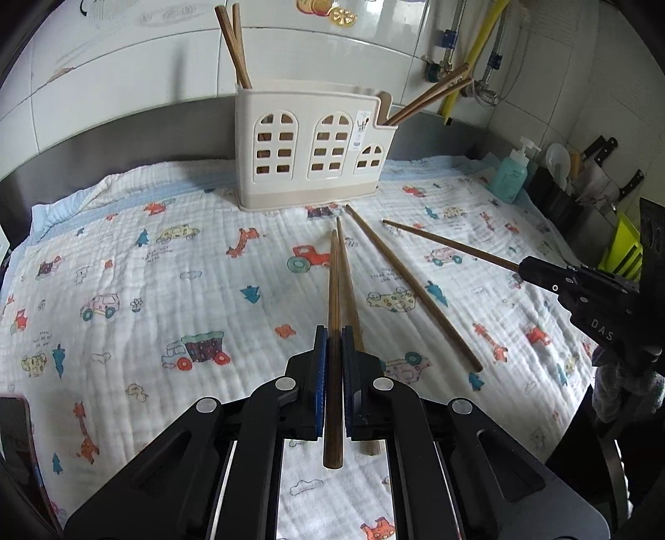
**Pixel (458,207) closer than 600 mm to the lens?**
yes

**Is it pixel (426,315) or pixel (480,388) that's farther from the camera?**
pixel (426,315)

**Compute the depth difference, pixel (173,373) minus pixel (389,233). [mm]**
-150

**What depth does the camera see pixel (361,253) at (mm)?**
263

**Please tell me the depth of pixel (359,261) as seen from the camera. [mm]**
255

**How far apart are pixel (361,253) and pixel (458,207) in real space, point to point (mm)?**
225

